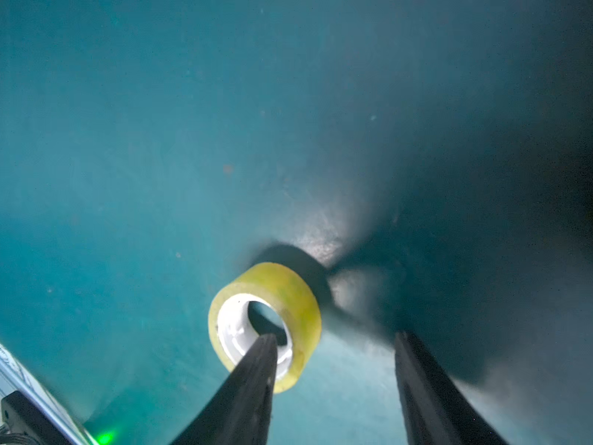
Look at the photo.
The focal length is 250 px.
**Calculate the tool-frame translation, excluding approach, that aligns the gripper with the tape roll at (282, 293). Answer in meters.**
Left 0.018 meters, then up 0.023 meters

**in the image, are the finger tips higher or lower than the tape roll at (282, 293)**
Lower

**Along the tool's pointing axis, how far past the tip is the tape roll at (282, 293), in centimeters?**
Roughly 0.8 centimeters

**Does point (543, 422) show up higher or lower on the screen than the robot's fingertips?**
Lower

